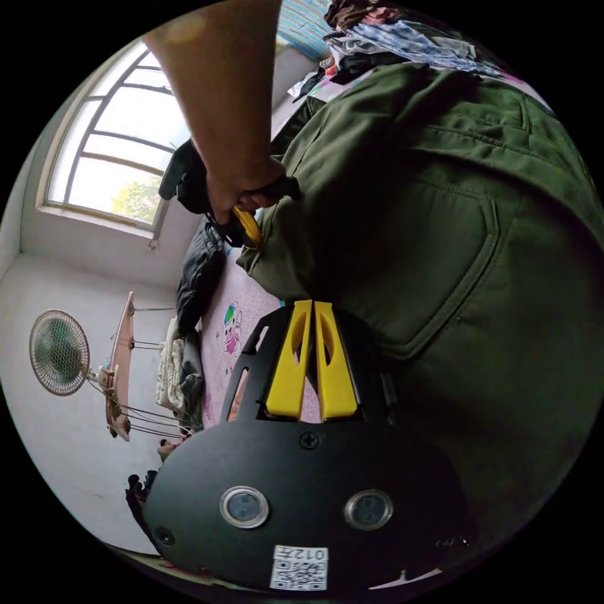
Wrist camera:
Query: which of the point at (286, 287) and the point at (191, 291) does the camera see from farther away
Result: the point at (191, 291)
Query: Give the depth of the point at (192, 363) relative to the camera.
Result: about 49.2 cm
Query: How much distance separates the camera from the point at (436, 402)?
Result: about 8.8 cm
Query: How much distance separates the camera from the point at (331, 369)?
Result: about 7.7 cm
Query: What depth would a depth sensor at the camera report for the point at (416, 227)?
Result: about 11.9 cm
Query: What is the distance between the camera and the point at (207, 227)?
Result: about 59.5 cm
